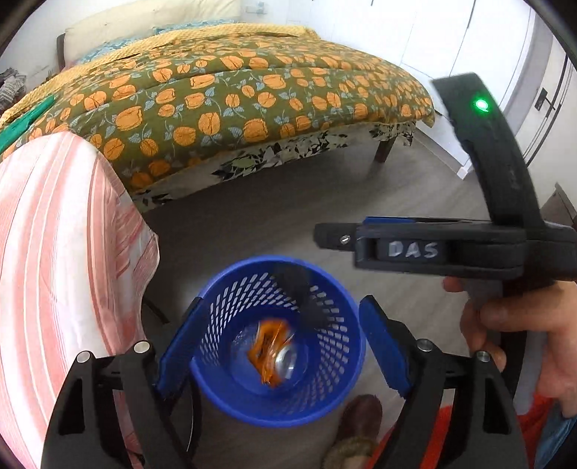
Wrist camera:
Operator: Which is the closer of the two, point x=159, y=320 or point x=106, y=295?
Robot: Point x=106, y=295
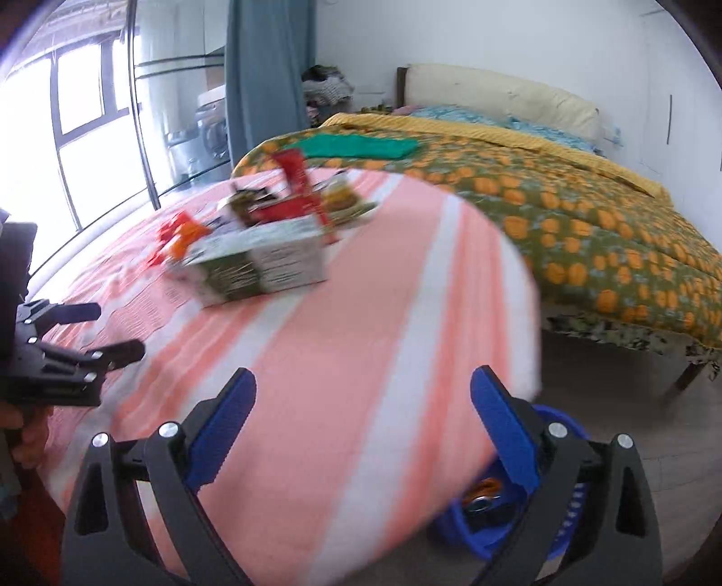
Operator: Which is the closer of the two, point x=393, y=216 or point x=404, y=344?
Robot: Point x=404, y=344
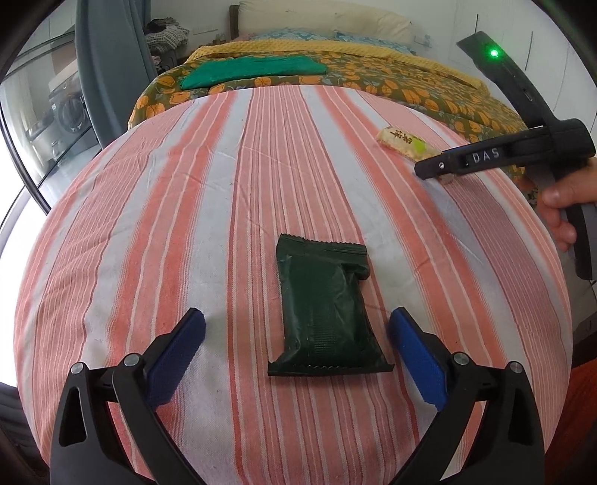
Operator: Which is the closer of the two, point x=166, y=237 or point x=303, y=270?
Robot: Point x=303, y=270
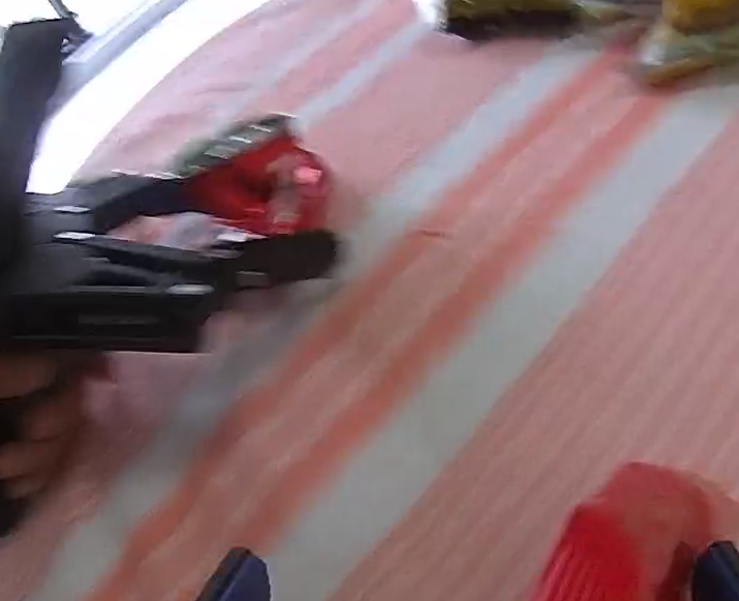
Operator: Which is the closer of the two, point x=587, y=196 or point x=524, y=78?
Robot: Point x=587, y=196
